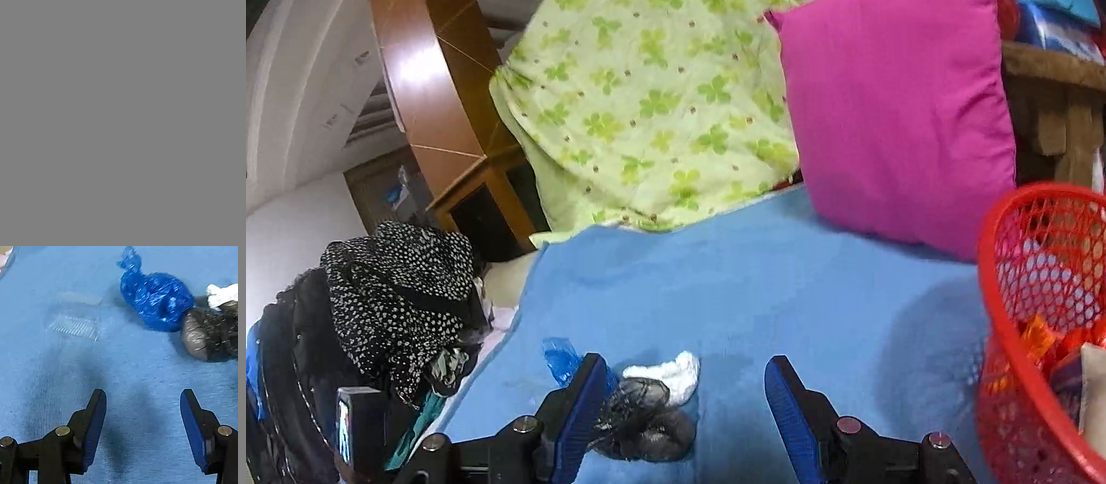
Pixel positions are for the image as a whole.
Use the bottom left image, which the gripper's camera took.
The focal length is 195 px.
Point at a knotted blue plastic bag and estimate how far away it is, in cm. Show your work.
Location: (154, 298)
Opposite edges: (136, 312), (163, 272)
Size in pixels = sqrt((163 - 136)^2 + (312 - 272)^2) = 48 px
True size: about 5.6 cm
Depth = focal length * true size / size in pixels = 195 * 5.6 / 48 = 22.8 cm
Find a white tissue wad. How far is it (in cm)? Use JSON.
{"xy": [231, 292], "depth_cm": 23.0}
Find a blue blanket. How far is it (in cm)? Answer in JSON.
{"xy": [46, 380], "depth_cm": 21.0}
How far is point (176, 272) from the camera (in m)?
0.324
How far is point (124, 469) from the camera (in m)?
0.151
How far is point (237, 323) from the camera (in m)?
0.173
